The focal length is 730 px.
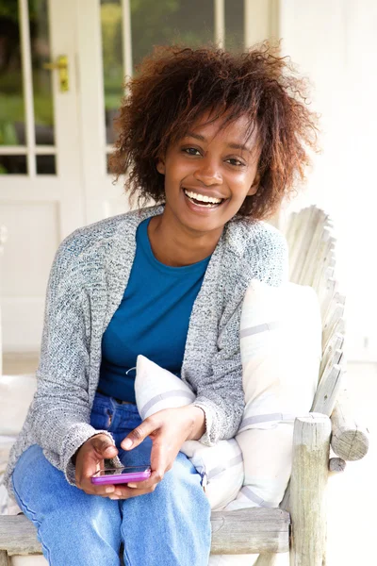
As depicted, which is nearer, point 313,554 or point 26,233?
point 313,554

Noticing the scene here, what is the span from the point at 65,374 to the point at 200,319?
1.05 ft

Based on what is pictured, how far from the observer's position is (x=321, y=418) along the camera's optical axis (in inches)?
53.0

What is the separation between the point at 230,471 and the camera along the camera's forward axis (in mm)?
1472

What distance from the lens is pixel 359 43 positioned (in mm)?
3676

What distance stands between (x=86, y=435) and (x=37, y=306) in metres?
2.87

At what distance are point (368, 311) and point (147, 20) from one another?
6.45 ft

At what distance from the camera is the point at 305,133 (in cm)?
173

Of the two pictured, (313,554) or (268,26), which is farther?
(268,26)

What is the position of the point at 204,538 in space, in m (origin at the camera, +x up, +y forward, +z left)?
(-0.47, 1.34, -0.03)

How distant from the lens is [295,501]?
1391mm

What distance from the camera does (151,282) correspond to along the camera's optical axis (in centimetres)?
166

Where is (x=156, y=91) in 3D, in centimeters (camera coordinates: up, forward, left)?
(44, 165, 7)

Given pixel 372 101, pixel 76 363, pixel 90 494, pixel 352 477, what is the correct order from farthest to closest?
pixel 372 101
pixel 352 477
pixel 76 363
pixel 90 494

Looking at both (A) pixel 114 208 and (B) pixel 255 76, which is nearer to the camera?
(B) pixel 255 76

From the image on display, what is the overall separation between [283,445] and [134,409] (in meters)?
0.36

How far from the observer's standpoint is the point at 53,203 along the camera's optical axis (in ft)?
13.4

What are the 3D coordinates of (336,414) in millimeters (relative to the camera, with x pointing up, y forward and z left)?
(-259, 1434, -291)

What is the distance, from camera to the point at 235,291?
165cm

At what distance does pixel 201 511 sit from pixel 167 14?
3126 mm

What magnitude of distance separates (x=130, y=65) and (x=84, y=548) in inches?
123

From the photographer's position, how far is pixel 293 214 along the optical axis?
106 inches

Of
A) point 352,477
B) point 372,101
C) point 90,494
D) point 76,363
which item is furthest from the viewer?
point 372,101
